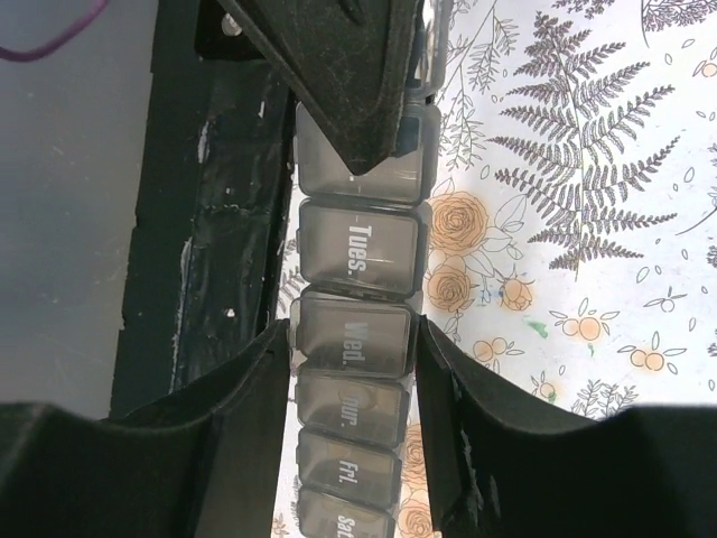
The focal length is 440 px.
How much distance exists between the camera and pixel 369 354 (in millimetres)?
139

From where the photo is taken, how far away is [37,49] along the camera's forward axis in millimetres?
383

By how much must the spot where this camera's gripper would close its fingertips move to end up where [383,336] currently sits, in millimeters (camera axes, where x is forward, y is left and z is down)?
(-13, -9, 0)

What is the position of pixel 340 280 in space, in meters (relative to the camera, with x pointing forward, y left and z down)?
(0.138, 0.006, 0.002)

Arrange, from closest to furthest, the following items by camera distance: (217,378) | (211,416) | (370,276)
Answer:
(211,416), (217,378), (370,276)

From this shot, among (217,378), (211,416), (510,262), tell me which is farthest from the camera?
(510,262)

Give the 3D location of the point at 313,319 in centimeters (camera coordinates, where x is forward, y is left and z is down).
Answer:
(14.2, 1.5, 1.5)

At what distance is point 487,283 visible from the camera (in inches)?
10.50

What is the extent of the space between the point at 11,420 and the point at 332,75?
0.098 meters

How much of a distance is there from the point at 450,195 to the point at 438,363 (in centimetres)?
18.8

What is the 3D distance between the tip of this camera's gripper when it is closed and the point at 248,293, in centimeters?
18.3

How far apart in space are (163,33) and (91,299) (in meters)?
0.221

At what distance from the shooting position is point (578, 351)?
251 millimetres

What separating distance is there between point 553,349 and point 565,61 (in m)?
0.171

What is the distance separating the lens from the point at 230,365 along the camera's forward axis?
102mm

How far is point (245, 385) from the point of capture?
90 millimetres

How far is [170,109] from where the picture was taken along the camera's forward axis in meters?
0.339

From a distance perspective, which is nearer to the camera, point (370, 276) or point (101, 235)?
point (370, 276)

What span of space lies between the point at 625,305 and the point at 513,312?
2.37 inches

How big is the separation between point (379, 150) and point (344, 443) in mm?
98

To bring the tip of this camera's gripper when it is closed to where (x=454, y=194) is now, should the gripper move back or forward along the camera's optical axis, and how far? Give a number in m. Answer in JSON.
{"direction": "forward", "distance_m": 0.126}

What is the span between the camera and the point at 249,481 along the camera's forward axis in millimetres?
88

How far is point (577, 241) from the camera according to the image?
254 mm

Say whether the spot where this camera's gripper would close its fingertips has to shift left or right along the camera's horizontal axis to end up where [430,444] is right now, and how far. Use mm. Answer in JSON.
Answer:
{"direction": "right", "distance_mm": 21}

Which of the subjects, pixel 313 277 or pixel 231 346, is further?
pixel 231 346

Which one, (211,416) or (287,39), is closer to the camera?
(211,416)

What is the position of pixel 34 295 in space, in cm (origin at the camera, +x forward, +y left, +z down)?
(37.1, 27.7, 1.8)
